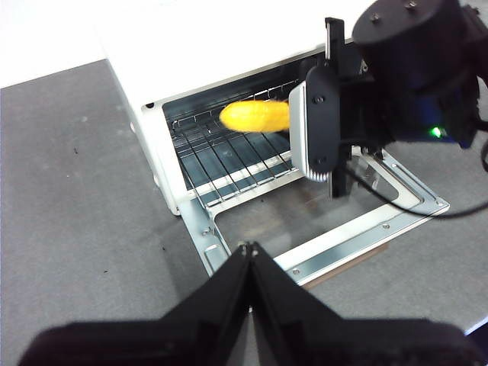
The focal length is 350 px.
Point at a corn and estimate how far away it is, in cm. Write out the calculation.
Location: (256, 116)
Endpoints: (254, 100), (254, 132)
Size in pixels = 132 - 100 = 32 px
True size ≈ 3.1 cm
Depth = focal length · true size / size in pixels = 350 · 3.1 / 32 = 33.9 cm
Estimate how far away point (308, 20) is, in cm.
37.3
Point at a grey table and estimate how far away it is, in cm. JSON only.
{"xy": [68, 191], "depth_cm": 51.2}
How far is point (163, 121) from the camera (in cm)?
32.9
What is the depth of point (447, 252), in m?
0.413
